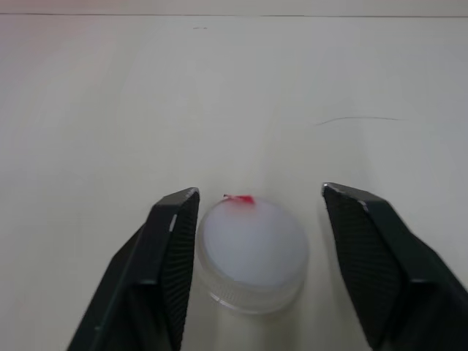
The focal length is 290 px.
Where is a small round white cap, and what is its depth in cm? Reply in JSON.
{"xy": [252, 253], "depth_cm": 8.8}
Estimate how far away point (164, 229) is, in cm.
6.7
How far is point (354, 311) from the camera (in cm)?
8.8
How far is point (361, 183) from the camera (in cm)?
12.6
